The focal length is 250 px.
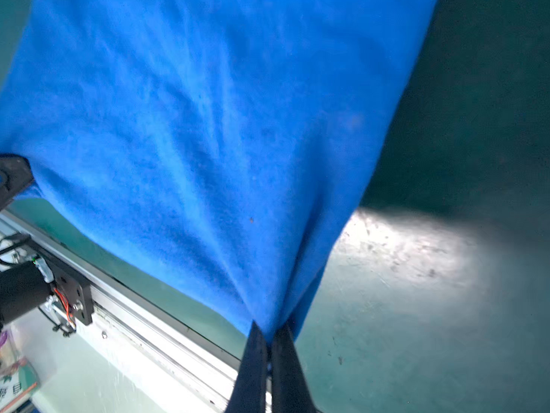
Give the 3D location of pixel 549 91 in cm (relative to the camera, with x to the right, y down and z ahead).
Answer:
(10.3, -4.1, 9.7)

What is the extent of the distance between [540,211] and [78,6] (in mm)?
241

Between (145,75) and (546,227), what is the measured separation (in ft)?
0.625

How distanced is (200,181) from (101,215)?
0.066 meters

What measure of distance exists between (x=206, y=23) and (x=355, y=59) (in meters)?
0.064

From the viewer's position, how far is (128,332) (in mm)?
304

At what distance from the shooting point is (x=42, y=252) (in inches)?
13.68

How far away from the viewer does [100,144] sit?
133 millimetres

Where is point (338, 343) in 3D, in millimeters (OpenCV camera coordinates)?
(42, 84, 175)

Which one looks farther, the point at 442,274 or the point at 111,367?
the point at 111,367

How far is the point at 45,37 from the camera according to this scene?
0.436 feet

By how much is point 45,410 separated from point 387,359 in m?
0.852

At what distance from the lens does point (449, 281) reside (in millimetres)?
134

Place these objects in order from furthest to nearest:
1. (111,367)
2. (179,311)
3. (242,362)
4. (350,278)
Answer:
(111,367)
(179,311)
(350,278)
(242,362)

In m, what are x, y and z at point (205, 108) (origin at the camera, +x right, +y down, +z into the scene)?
(-0.031, -0.041, 0.108)

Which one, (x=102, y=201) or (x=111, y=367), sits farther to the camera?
(x=111, y=367)

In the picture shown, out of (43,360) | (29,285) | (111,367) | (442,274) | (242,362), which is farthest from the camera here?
(43,360)

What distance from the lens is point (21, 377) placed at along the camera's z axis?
54.7cm

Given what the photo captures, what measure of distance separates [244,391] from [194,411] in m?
0.283

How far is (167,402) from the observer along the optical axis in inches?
12.03

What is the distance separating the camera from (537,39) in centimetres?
9.3

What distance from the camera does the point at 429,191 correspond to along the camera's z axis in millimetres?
125

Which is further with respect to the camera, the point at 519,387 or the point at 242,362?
the point at 519,387
